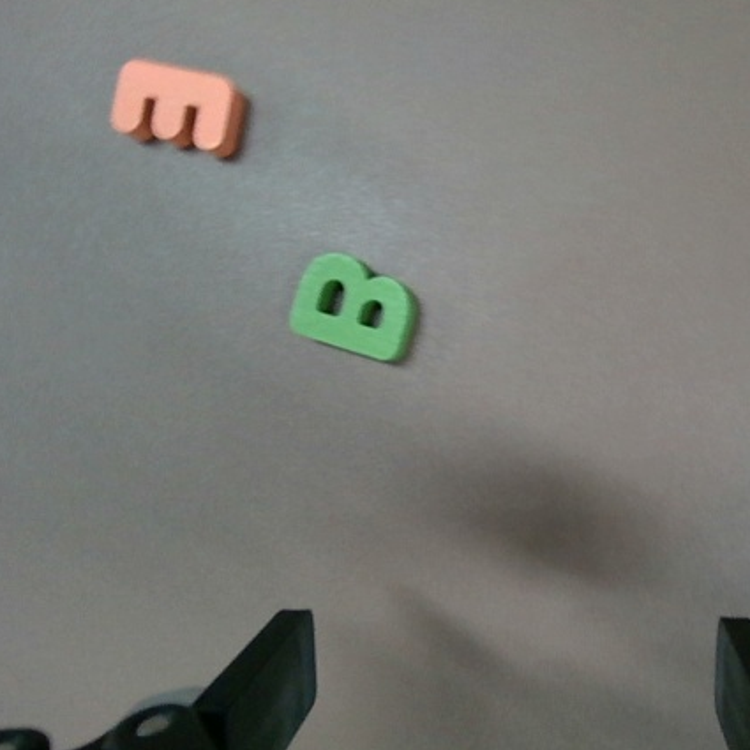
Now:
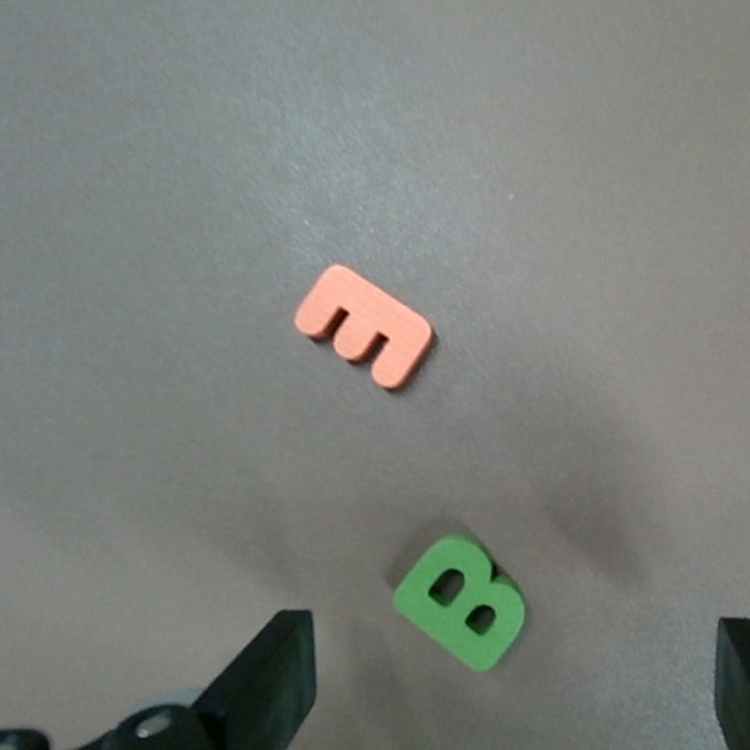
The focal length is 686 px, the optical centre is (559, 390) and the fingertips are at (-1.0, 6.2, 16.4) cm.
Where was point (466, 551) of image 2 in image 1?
[338, 261]
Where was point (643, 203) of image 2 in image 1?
out of view
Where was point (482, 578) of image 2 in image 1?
[358, 278]
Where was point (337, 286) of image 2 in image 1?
[138, 79]
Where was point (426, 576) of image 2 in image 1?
[311, 295]
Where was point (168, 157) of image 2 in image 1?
out of view
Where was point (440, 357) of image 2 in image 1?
[256, 112]
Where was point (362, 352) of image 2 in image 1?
[180, 128]
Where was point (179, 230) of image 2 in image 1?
out of view
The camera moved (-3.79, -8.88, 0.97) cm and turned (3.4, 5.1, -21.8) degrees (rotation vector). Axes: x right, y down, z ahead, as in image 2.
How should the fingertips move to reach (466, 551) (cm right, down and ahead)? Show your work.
Match in image 1: (338, 261)
Lens distortion: small
Without the rotation = (338, 261) rotated by (-3.4, -5.1, 21.8) degrees = (331, 213)
Disparity in y = 213 − 551 = -338 px
Pixels from centre = 213 − 390 = -177 px
Depth = (focal length × move down − pixels from centre × move ahead) / disparity = (686 × (-8.88) − (-177) × 0.97) / (-338) = (-6091.68 − (-171.69)) / (-338) = -5919.99 / (-338) = 17.5 cm
Right of the camera = (x − centre x) × depth / focal length = (466 − 559) × 17.5 / 686 = -2.4 cm
Down from the camera = (y − centre y) × depth / focal length = (551 − 390) × 17.5 / 686 = 4.1 cm
Offset = (right, down, depth) − fingertips = (-2.4, 4.1, 17.5) − (-1.0, 6.2, 16.4) = (-1.4, -2.1, 1.1) cm
Between the fingers? no
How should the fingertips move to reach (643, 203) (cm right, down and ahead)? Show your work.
Match in image 1: out of view, so can't triangulate
Estimated depth ≈ 18.8 cm
Right of the camera = (x − centre x) × depth / focal length = (643 − 559) × 18.8 / 686 = 2.3 cm
Down from the camera = (y − centre y) × depth / focal length = (203 − 390) × 18.8 / 686 = -5.1 cm
Offset = (right, down, depth) − fingertips = (2.3, -5.1, 18.8) − (-1.0, 6.2, 16.4) = (3.3, -11.3, 2.4) cm
Between the fingers? no
